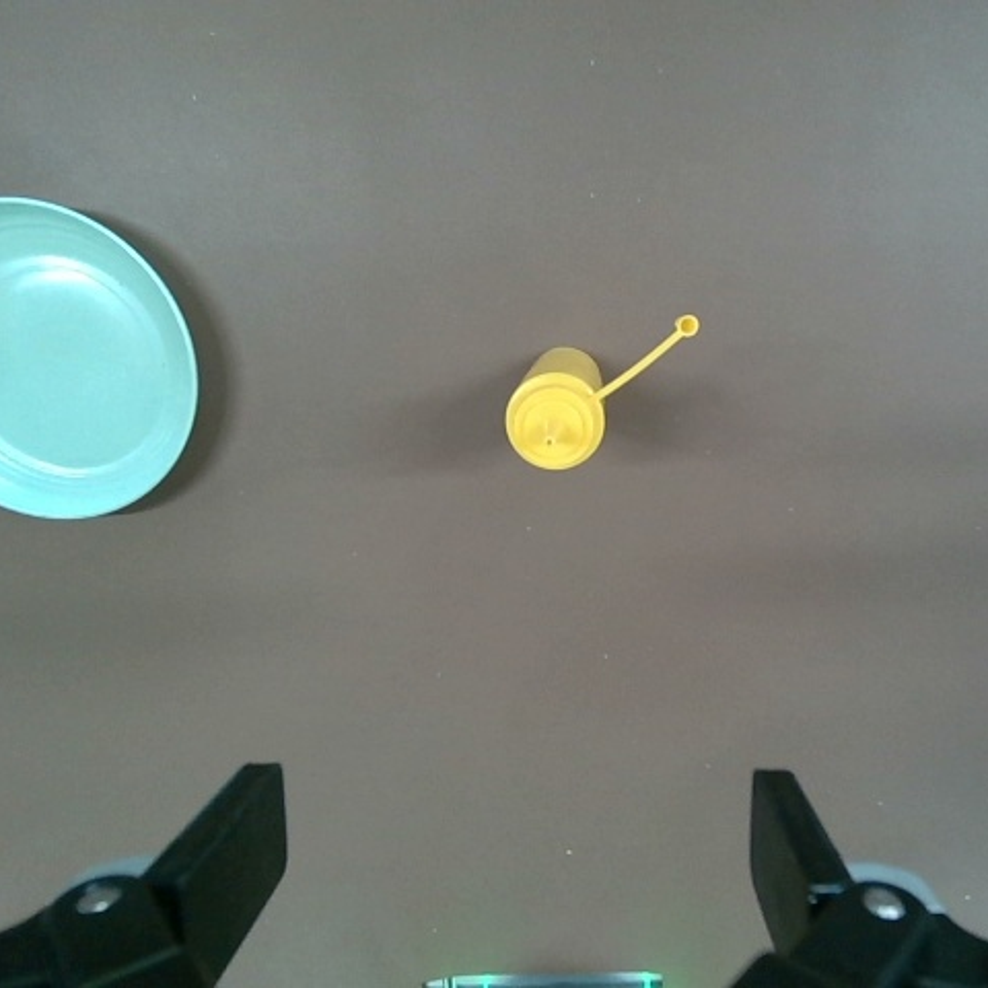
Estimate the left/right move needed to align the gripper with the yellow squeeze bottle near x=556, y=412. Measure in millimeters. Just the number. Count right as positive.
+3
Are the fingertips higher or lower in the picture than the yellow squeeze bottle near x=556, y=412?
lower
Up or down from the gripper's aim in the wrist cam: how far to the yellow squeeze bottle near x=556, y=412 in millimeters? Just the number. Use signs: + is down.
-74
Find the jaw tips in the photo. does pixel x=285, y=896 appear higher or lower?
lower
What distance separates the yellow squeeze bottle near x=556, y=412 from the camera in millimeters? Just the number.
371
